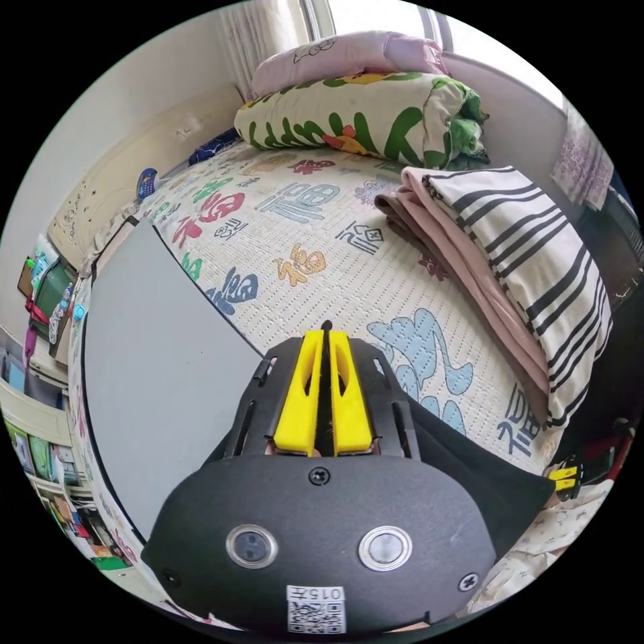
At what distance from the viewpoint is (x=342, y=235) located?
14.08 inches

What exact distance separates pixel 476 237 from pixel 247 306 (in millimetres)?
399

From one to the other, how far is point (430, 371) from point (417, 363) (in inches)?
0.89

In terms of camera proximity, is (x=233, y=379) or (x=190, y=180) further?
(x=190, y=180)

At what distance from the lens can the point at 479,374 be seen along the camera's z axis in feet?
0.721

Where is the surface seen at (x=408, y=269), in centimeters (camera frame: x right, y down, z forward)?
(14.8, -10.1, 30.5)

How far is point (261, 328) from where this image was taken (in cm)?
28.7

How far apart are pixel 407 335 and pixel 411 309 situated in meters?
0.044

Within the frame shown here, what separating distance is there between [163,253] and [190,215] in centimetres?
21.8

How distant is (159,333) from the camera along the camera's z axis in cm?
30.0

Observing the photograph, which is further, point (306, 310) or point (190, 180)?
point (190, 180)

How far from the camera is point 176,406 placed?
0.234m

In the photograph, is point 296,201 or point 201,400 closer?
point 201,400

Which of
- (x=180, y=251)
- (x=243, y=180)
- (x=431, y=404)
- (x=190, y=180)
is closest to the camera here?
(x=431, y=404)

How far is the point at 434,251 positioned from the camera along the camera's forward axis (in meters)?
0.286

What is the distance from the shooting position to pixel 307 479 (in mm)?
45

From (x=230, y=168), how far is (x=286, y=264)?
0.994 metres

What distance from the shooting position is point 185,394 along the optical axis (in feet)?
0.789

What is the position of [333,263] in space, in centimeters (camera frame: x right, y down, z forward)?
(1.3, -11.4, 32.8)

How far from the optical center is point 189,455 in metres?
0.199

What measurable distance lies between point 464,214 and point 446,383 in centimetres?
26.3

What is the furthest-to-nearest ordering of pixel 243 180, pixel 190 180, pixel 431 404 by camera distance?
pixel 190 180, pixel 243 180, pixel 431 404

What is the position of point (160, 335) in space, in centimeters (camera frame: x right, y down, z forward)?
(-33.9, 1.9, 29.7)
